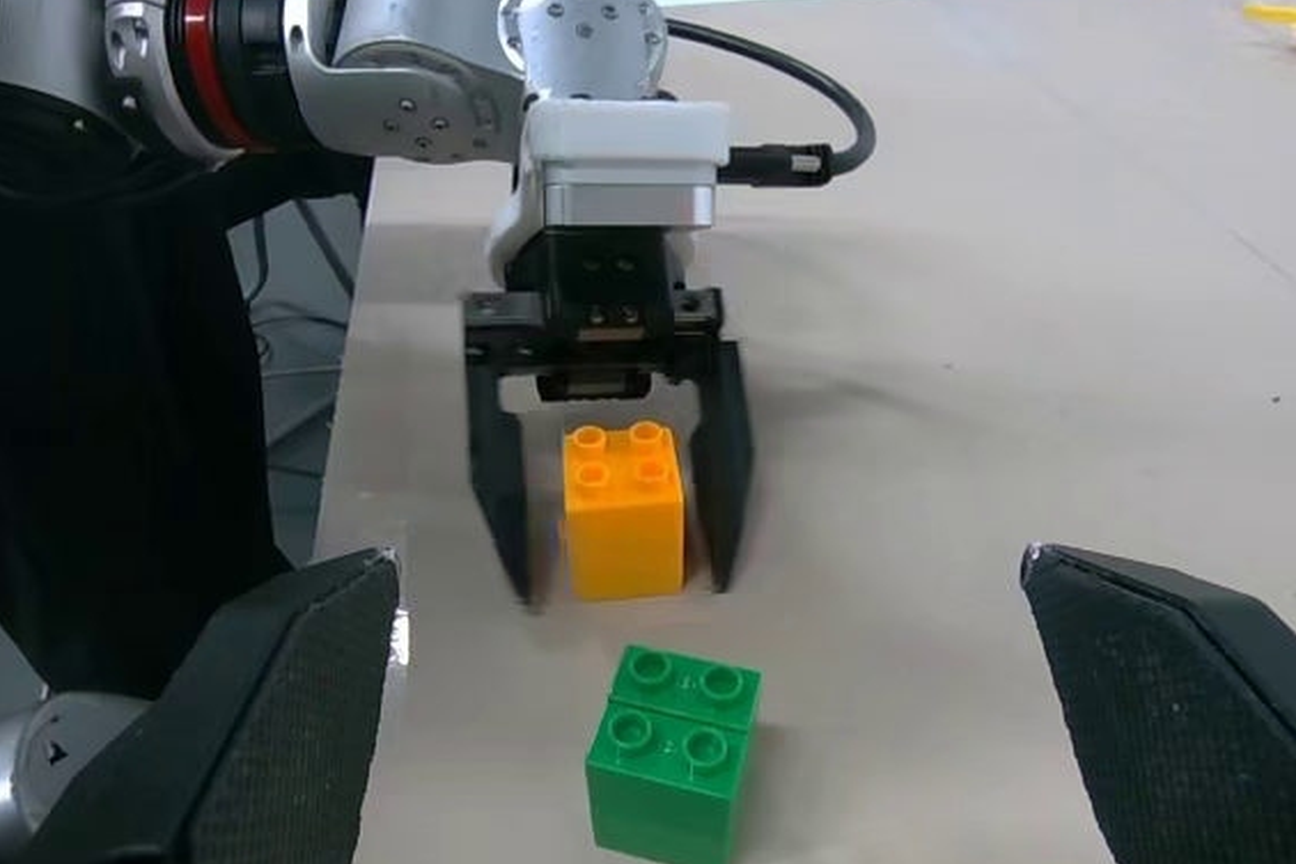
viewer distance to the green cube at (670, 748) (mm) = 182
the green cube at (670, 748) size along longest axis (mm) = 44
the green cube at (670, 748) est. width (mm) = 30
